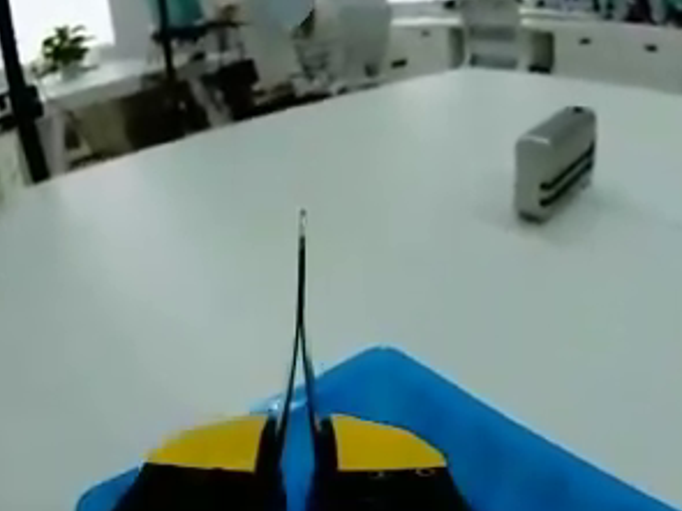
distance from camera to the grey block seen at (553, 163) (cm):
33.9
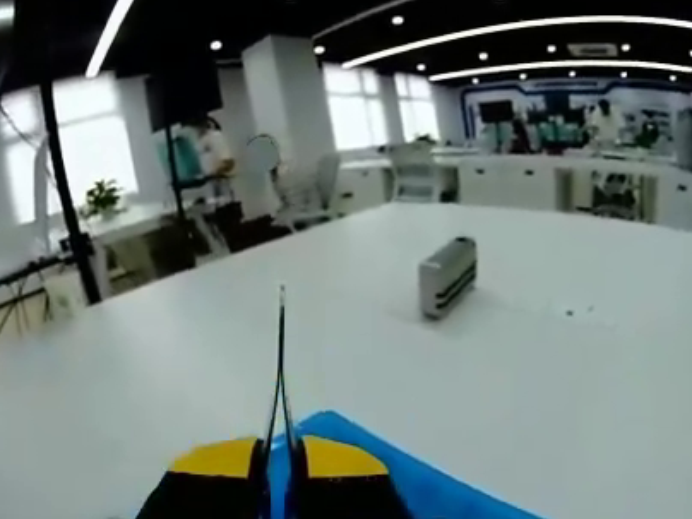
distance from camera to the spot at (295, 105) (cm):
389.5
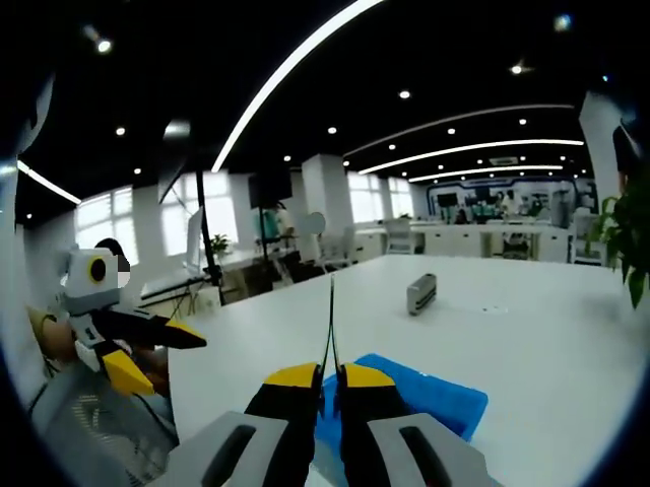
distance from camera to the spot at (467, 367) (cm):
23.9
